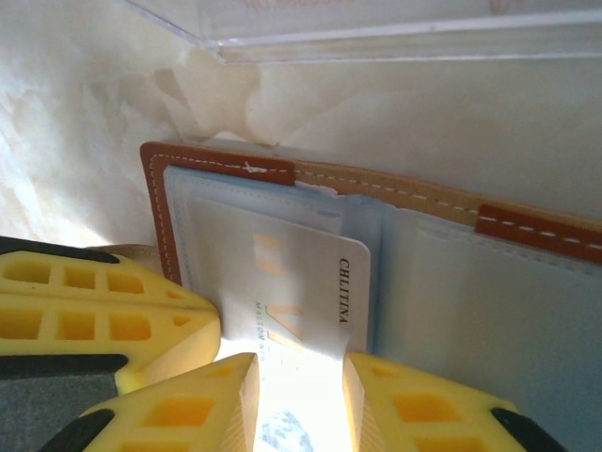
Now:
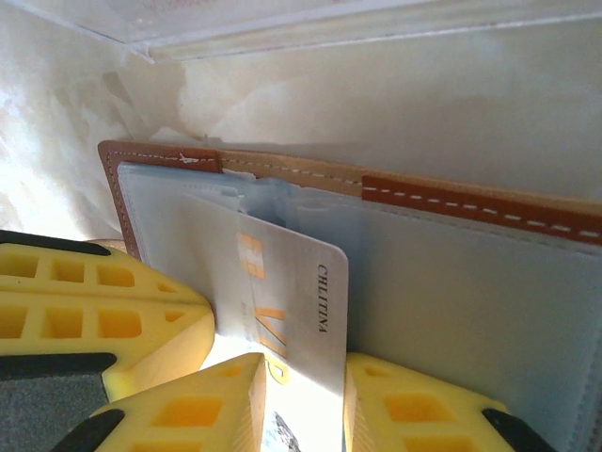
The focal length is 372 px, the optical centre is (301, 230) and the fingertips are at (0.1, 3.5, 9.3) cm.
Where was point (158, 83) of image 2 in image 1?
[224, 84]
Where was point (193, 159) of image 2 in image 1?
[260, 169]
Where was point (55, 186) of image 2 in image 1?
[76, 185]
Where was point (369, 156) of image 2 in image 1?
[479, 181]
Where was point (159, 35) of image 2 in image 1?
[245, 33]
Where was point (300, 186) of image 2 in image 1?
[395, 207]
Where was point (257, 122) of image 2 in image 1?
[344, 135]
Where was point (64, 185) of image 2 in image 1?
[87, 184]
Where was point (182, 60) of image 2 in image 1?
[260, 62]
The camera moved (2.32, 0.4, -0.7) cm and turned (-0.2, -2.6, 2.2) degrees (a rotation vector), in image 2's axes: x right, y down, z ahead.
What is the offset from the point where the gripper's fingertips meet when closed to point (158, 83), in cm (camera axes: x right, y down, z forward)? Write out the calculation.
Match in image 1: (224, 84)
Lens distortion: small
Without the rotation = (224, 84) rotated by (0.2, 2.6, -2.2) degrees = (236, 86)
Shift in x = 236 - 158 = 78 px
Pixels from centre = 236 - 301 = -65 px
Depth = (focal length * move right - pixels from centre * move ahead) / shift = (372 * 2.32 - (-65) * (-0.7)) / 78 = (863.04 - 45.5) / 78 = 817.54 / 78 = 10.5 cm
Right of the camera = (x - centre x) * depth / focal length = (158 - 301) * 10.5 / 372 = -4.0 cm
Down from the camera = (y - centre y) * depth / focal length = (83 - 230) * 10.5 / 372 = -4.1 cm
From the fingertips = (right, down, depth) - fingertips = (-4.0, -4.1, 10.5) - (0.1, 3.5, 9.3) = (-4.1, -7.6, 1.2) cm
Between the fingers? no
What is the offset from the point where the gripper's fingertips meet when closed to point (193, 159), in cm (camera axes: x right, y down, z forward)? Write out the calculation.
Match in image 1: (260, 169)
Lens distortion: small
Without the rotation = (260, 169) rotated by (0.2, 2.6, -2.2) degrees = (275, 169)
Shift in x = 275 - 193 = 82 px
Pixels from centre = 275 - 301 = -26 px
Depth = (focal length * move right - pixels from centre * move ahead) / shift = (372 * 2.32 - (-26) * (-0.7)) / 82 = (863.04 - 18.2) / 82 = 844.84 / 82 = 10.3 cm
Right of the camera = (x - centre x) * depth / focal length = (193 - 301) * 10.3 / 372 = -3.0 cm
Down from the camera = (y - centre y) * depth / focal length = (159 - 230) * 10.3 / 372 = -2.0 cm
From the fingertips = (right, down, depth) - fingertips = (-3.0, -2.0, 10.3) - (0.1, 3.5, 9.3) = (-3.1, -5.5, 1.0) cm
Between the fingers? no
